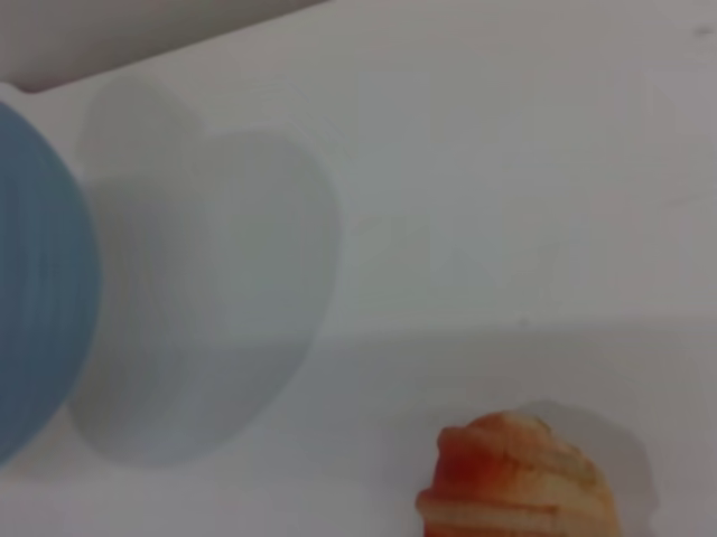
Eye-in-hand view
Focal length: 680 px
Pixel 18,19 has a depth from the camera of 426 millimetres.
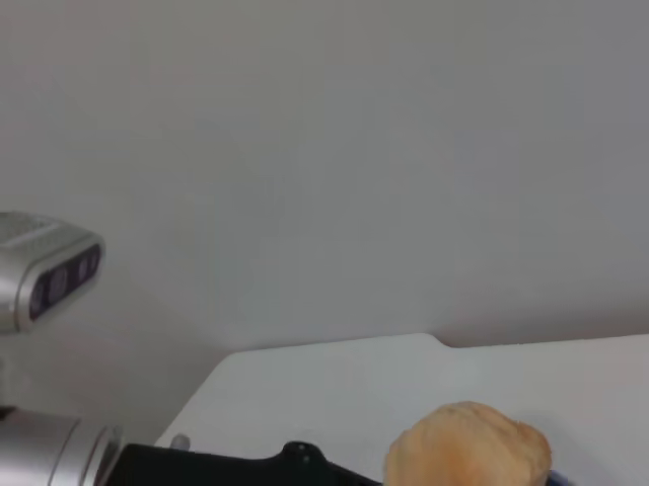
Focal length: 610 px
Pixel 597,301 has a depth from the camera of 461 millimetres.
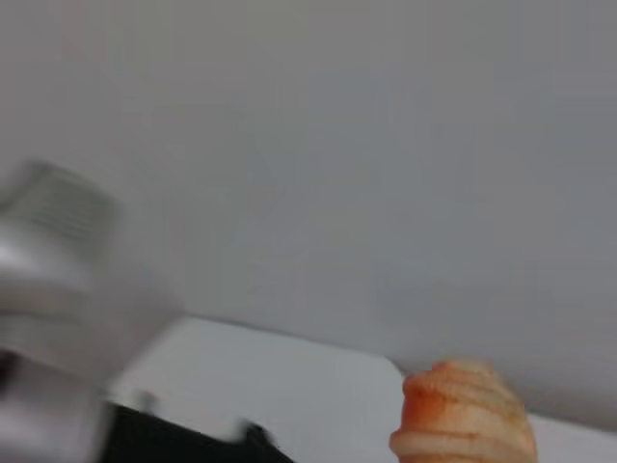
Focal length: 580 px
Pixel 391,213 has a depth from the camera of 444 millimetres.
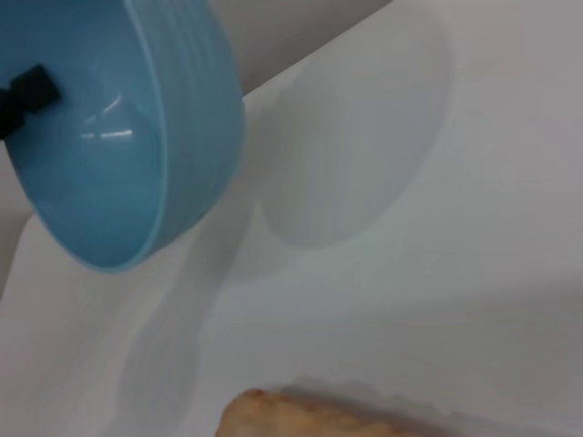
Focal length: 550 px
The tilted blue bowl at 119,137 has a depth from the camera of 339 millimetres.
